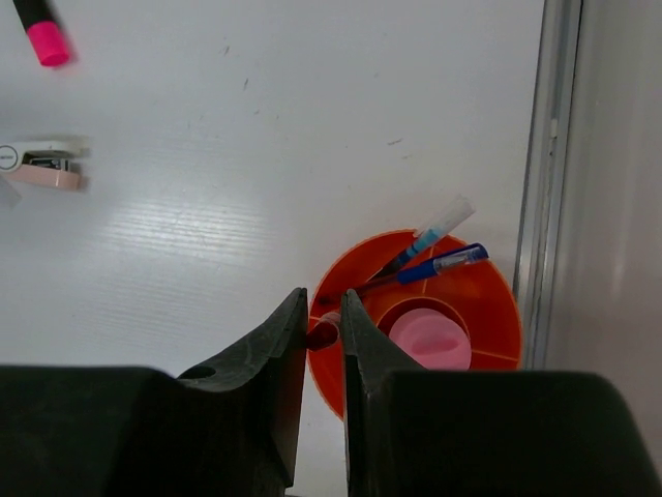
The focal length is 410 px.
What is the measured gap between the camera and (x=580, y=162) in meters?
0.380

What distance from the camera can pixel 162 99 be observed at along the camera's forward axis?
0.375 metres

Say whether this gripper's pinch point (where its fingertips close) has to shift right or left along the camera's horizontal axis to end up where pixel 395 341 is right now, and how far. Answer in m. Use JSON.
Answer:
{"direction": "right", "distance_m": 0.037}

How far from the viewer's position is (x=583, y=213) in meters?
0.373

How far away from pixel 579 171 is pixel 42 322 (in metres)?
0.521

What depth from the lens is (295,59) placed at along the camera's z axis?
37.6 cm

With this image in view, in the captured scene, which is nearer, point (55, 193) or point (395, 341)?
point (395, 341)

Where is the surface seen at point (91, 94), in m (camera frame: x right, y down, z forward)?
(-0.232, -0.141, 0.375)

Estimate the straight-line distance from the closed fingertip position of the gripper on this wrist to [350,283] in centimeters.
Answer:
15.7

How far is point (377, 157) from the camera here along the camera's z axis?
373 millimetres

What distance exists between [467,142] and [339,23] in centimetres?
16.2

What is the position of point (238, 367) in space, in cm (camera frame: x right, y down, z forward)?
(-2.0, 2.4, 7.9)

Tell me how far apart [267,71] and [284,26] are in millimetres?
46

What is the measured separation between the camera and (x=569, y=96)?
37.6 centimetres

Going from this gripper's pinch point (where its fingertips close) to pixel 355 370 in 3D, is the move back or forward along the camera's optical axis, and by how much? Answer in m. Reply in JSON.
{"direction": "back", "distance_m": 0.072}

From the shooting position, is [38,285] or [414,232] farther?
[38,285]

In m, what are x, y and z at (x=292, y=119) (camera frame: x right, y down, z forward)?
(-0.044, -0.116, 0.374)

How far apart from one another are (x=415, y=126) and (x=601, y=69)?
0.182 m

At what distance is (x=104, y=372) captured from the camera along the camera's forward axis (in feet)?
0.112

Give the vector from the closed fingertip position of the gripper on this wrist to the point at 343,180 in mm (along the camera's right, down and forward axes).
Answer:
(9, -79, 224)

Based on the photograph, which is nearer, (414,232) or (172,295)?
(414,232)

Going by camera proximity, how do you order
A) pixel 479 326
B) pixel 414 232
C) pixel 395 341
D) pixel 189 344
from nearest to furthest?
pixel 395 341, pixel 414 232, pixel 479 326, pixel 189 344

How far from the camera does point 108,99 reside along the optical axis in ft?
1.231

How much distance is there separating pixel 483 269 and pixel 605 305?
0.443ft

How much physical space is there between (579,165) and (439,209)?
0.143 m

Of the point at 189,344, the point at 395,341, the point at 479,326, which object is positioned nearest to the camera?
the point at 395,341

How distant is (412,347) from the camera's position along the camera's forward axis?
0.729ft
